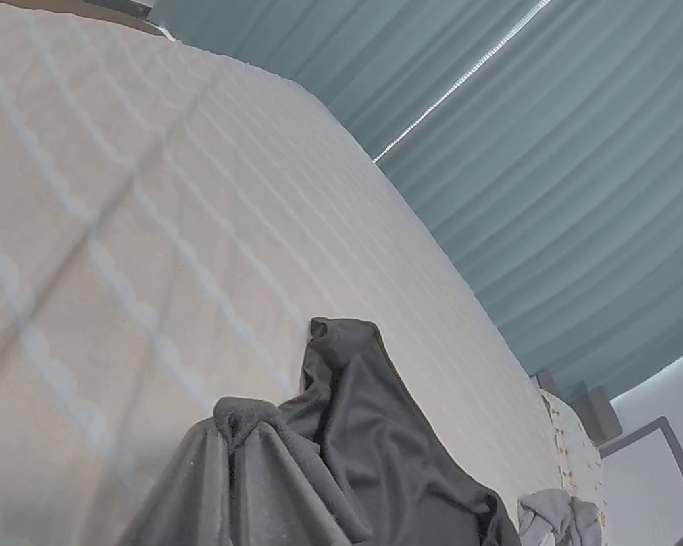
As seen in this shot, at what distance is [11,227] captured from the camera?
0.15 metres

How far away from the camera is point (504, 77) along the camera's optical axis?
135.9 cm

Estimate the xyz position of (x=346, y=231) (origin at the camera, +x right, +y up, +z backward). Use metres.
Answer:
(0.010, 0.071, -0.616)

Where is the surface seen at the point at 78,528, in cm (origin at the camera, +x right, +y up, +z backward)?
(-11.7, -13.3, -11.8)

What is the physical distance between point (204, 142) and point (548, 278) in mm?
1635

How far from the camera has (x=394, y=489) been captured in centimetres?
32.9

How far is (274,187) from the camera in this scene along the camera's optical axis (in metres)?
0.49

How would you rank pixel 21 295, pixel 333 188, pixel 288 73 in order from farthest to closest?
1. pixel 288 73
2. pixel 333 188
3. pixel 21 295

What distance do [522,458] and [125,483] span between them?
88.8 centimetres

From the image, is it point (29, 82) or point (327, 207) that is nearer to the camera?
point (29, 82)

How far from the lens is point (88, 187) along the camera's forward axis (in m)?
0.22

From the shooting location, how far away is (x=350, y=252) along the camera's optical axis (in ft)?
1.89

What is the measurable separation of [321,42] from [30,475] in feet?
5.98

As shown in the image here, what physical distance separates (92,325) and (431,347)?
0.56 metres

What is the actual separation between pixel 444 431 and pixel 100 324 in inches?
18.90

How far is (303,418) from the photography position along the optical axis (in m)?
0.28

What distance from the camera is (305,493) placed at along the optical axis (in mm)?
66

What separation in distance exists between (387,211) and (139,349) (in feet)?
2.76

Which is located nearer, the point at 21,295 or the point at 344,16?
the point at 21,295

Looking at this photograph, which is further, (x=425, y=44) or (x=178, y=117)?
(x=425, y=44)

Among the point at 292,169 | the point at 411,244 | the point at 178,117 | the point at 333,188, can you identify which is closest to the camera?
the point at 178,117

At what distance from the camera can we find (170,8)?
1562mm

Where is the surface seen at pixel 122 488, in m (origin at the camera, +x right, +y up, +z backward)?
(-0.108, -0.122, -0.147)
